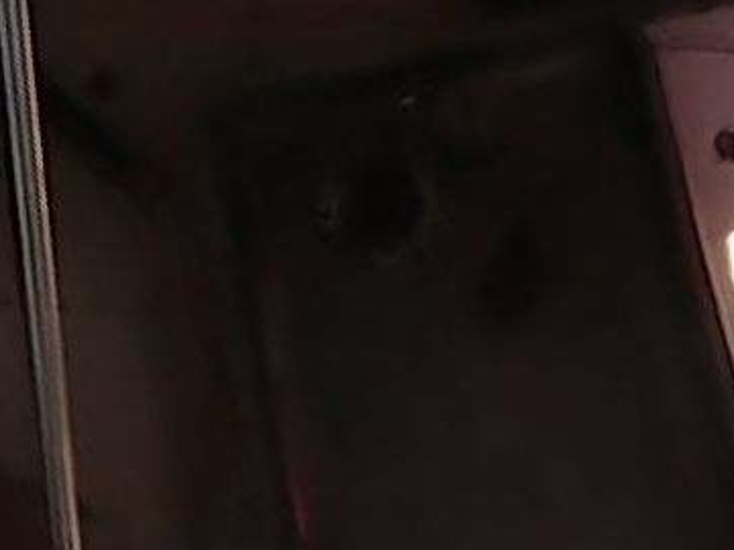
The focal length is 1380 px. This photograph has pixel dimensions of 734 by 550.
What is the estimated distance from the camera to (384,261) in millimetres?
863

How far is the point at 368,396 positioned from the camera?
0.861 metres

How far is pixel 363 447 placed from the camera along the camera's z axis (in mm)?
857

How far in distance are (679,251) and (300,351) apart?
0.247 m

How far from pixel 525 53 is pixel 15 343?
0.375 meters

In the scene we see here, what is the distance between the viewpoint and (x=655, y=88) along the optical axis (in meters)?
0.881

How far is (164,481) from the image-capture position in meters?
0.838

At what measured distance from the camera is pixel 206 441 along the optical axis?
0.847 metres

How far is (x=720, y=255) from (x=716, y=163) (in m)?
0.061

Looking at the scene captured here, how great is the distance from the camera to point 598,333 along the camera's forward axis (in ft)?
2.843

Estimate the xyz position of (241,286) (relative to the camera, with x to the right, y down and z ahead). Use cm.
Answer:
(-7.7, 0.7, 85.0)

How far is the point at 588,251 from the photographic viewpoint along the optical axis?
870 millimetres

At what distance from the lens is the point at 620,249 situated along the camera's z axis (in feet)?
2.851

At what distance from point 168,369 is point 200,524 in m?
0.095

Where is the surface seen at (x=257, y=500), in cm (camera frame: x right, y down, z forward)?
(-6.6, 13.7, 84.6)

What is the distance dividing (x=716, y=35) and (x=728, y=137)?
7.0cm

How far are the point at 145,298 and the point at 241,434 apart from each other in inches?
4.02

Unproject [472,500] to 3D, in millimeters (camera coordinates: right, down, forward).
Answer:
(65, 138, 851)
